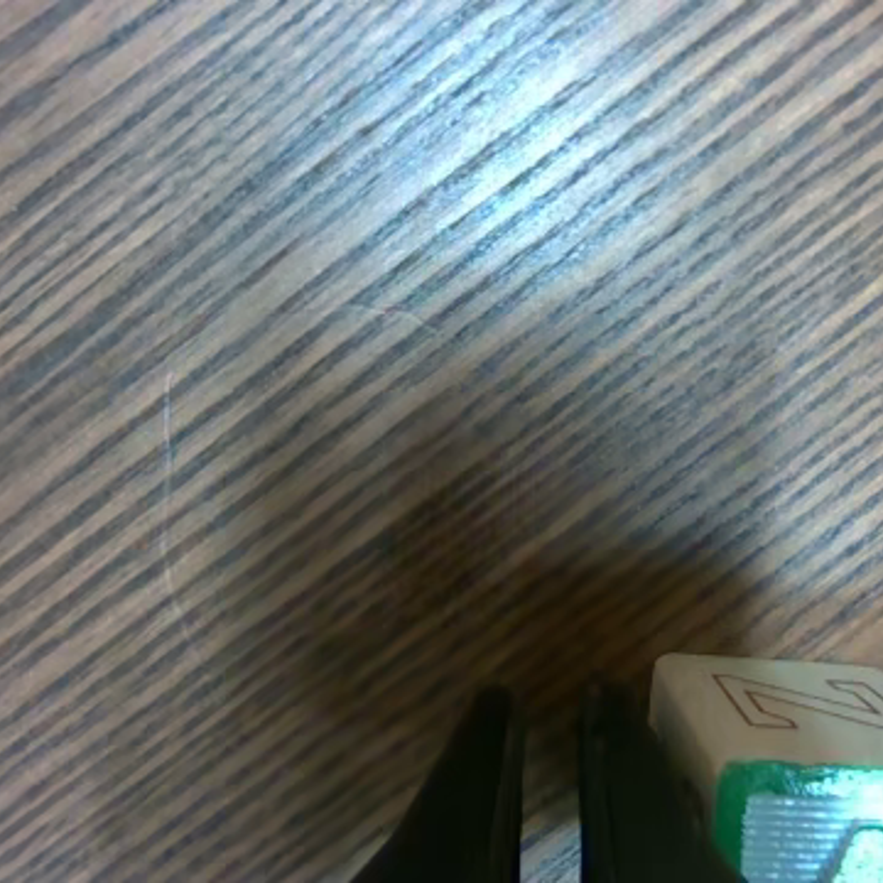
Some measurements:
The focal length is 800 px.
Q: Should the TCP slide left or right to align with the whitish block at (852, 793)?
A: right
